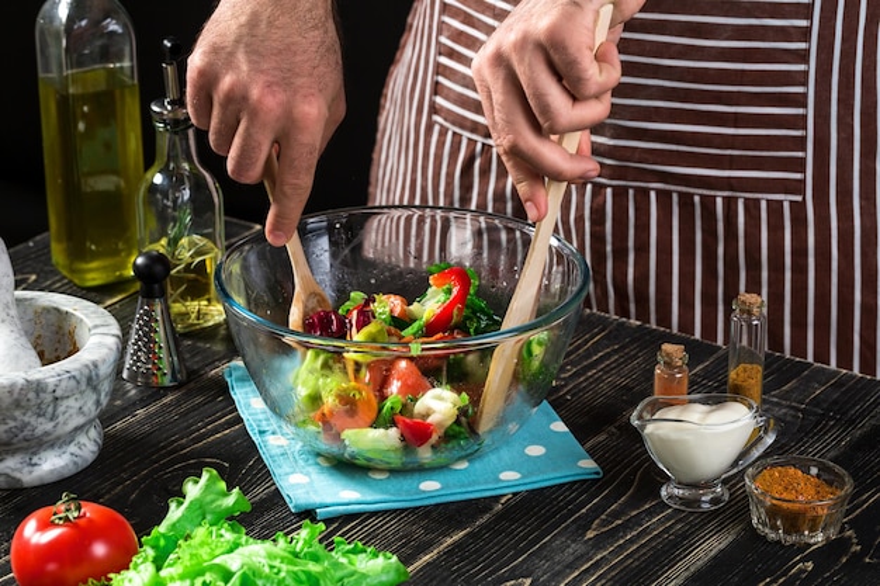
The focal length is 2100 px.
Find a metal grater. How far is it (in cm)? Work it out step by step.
Location: (152, 329)
Edges: (151, 250), (153, 385)
Apparent size = √((153 − 151)² + (385 − 250)²) = 135 px
Physical size ≈ 9.3 cm
Depth = focal length × physical size ÷ apparent size = 2100 × 9.3 ÷ 135 = 144.7 cm
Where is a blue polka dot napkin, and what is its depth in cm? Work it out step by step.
Location: (408, 486)
Edges: (262, 456), (599, 472)
Apparent size = √((599 − 262)² + (472 − 456)²) = 337 px
Physical size ≈ 21.4 cm
Depth = focal length × physical size ÷ apparent size = 2100 × 21.4 ÷ 337 = 133.4 cm
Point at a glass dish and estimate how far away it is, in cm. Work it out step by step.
Location: (398, 271)
Edges: (229, 319), (578, 316)
Apparent size = √((578 − 229)² + (319 − 316)²) = 349 px
Physical size ≈ 23.5 cm
Depth = focal length × physical size ÷ apparent size = 2100 × 23.5 ÷ 349 = 141.4 cm
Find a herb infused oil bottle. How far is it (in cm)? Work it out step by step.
Location: (180, 210)
Edges: (163, 41), (194, 328)
Apparent size = √((194 − 163)² + (328 − 41)²) = 289 px
Physical size ≈ 21.3 cm
Depth = focal length × physical size ÷ apparent size = 2100 × 21.3 ÷ 289 = 154.8 cm
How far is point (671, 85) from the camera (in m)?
1.61
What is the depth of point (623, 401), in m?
1.42
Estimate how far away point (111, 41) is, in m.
1.59
